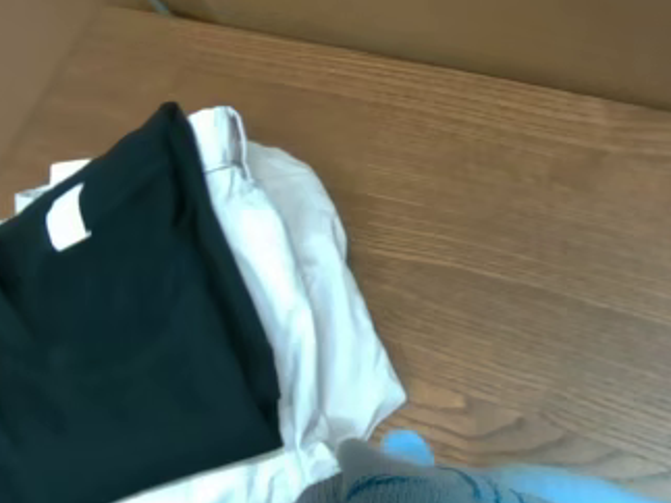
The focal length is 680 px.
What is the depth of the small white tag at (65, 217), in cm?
41.8
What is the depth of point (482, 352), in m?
0.46
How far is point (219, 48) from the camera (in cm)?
61.1
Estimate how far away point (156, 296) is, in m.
0.38
